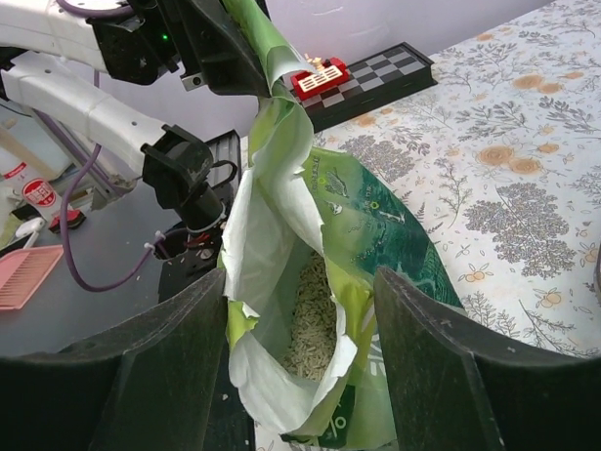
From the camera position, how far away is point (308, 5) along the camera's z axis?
704 millimetres

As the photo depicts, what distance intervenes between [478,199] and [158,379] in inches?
16.21

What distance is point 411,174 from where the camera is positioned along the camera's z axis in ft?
1.622

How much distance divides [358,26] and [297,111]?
681 mm

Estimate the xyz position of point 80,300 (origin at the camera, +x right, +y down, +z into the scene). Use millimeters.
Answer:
(-330, 112, 575)

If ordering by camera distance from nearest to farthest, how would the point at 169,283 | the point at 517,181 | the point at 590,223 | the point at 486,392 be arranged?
the point at 486,392 < the point at 590,223 < the point at 517,181 < the point at 169,283

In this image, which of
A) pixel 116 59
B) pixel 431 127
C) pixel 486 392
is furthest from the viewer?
pixel 431 127

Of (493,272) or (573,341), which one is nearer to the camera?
(573,341)

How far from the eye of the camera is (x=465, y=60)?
68.0cm

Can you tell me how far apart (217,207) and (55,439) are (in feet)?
1.701

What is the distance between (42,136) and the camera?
92.3cm

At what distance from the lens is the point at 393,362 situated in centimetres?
11.5

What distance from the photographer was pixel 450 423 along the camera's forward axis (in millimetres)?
70

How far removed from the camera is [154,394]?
7.6 centimetres

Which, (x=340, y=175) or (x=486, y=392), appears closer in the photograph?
(x=486, y=392)

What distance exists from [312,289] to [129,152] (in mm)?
315

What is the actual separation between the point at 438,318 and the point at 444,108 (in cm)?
56.4

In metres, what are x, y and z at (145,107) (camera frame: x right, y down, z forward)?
(-0.311, -0.236, 0.769)

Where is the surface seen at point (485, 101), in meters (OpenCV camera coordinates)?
(0.272, -0.183, 0.557)

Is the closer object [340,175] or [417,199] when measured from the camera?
[340,175]

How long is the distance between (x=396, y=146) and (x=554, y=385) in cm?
53.8

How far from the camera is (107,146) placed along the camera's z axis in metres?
0.492

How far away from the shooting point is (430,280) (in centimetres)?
26.1
